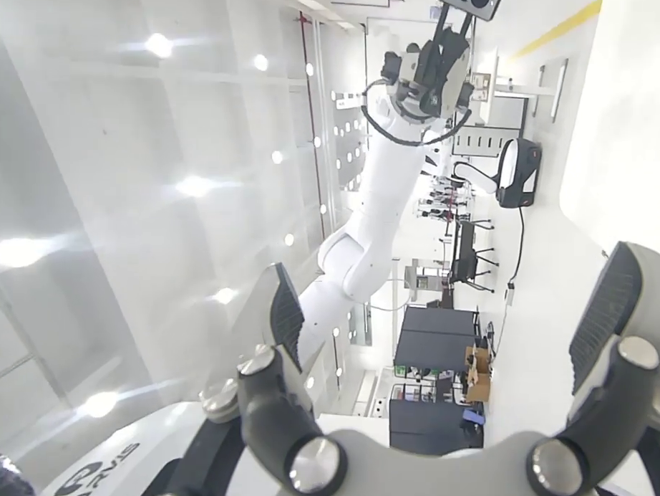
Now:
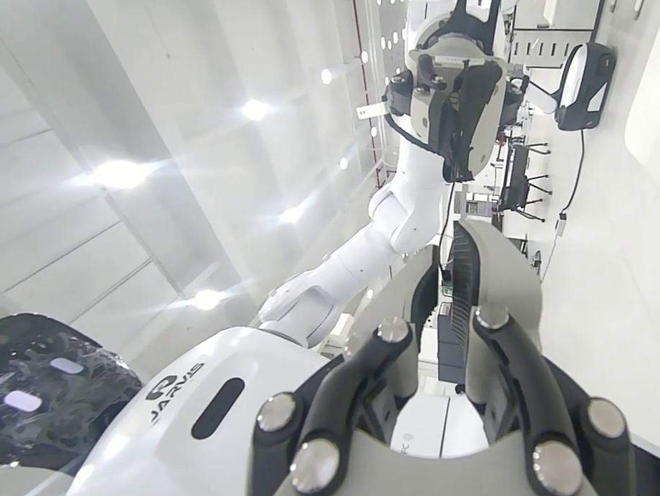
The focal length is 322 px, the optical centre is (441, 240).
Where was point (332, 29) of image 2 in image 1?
[286, 117]
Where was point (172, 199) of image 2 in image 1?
[75, 281]
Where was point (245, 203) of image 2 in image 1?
[168, 283]
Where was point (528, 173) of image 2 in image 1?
[475, 246]
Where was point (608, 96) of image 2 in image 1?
[539, 180]
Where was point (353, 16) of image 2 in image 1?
[307, 108]
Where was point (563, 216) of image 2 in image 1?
[510, 285]
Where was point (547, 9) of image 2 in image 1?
[483, 111]
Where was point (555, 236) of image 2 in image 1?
[505, 306]
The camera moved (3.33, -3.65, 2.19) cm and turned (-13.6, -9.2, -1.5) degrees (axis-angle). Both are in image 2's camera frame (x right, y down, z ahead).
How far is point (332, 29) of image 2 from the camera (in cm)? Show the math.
Match in image 1: (286, 117)
Lens distortion: small
With the camera's turn undone = (286, 117) rotated by (13.6, 9.2, 1.5) degrees = (335, 27)
Parallax in x = 335 - 332 = 3 px, too small to triangulate
Estimated depth ~ 584.7 cm
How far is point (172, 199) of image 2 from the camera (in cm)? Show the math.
Match in image 1: (75, 281)
Lens distortion: small
With the camera's turn undone = (75, 281) rotated by (13.6, 9.2, 1.5) degrees = (176, 196)
Parallax in x = 176 - 172 = 4 px, too small to triangulate
Estimated depth ~ 393.8 cm
